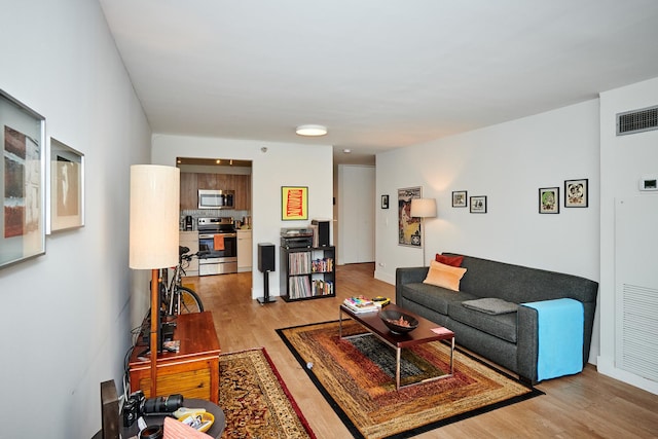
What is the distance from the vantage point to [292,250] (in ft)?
18.3

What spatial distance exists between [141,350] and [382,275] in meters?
5.19

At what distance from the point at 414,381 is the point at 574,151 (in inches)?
113

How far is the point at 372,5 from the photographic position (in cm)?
180

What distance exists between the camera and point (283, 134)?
5.03 metres

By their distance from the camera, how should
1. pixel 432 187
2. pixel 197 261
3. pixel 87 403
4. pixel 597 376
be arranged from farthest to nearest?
pixel 197 261
pixel 432 187
pixel 597 376
pixel 87 403

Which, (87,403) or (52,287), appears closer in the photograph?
(52,287)

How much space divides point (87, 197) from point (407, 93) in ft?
8.78

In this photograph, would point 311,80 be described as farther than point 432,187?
No

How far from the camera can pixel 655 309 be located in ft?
9.24

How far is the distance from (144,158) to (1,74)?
3.58 m

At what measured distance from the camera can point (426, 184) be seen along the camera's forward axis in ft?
18.7

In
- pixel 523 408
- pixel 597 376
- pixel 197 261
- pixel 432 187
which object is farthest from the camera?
pixel 197 261

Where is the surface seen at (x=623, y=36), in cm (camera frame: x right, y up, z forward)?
(186, 115, 215)

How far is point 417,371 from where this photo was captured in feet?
10.3

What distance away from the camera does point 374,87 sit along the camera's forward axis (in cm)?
305

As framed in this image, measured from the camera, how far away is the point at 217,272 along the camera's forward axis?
25.2 feet

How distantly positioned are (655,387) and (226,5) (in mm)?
4210

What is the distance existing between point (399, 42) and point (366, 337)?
9.94ft

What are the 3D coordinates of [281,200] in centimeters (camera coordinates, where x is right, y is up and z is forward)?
(-81, 31, 580)

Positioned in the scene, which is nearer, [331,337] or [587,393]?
[587,393]

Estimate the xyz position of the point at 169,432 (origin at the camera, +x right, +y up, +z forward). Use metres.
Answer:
(-0.51, -0.68, 1.09)

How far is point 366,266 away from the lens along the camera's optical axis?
8.54m
